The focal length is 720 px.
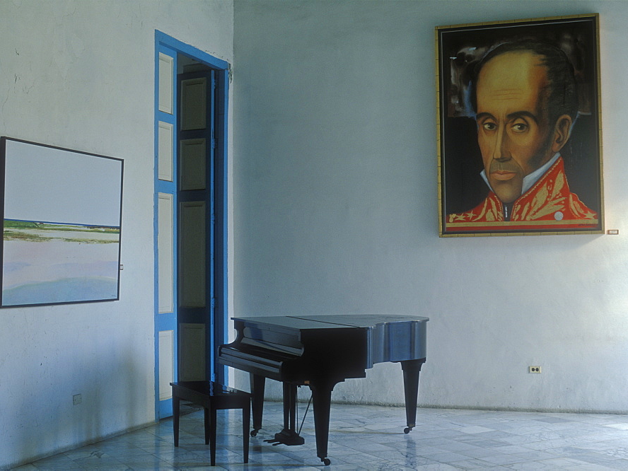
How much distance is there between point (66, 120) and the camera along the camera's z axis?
193 inches

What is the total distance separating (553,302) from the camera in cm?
608

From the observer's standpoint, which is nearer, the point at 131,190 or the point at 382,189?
the point at 131,190

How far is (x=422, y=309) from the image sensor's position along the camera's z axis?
638cm

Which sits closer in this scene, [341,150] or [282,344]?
[282,344]

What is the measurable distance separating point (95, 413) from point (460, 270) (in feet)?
10.6

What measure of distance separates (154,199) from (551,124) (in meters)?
3.36

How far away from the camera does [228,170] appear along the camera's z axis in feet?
22.2

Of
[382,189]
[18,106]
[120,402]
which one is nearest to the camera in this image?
[18,106]

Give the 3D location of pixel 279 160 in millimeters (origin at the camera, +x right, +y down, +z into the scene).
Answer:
(-323, -710, 6784)

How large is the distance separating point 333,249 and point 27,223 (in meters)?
2.88

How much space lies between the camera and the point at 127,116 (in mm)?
5486

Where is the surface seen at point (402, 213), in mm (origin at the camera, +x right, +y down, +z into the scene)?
(788, -193, 6436)

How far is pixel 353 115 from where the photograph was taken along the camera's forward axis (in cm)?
658

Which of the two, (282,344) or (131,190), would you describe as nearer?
(282,344)

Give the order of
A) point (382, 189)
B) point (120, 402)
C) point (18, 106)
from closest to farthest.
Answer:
point (18, 106) < point (120, 402) < point (382, 189)

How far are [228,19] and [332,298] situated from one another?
2.84 metres

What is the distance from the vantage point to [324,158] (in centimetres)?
666

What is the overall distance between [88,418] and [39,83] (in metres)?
2.31

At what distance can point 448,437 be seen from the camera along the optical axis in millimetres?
5193

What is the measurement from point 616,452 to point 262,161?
12.8 ft

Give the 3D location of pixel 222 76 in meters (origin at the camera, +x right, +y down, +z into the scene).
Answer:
(-0.86, -1.50, 6.79)

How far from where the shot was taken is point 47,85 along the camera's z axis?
474 cm
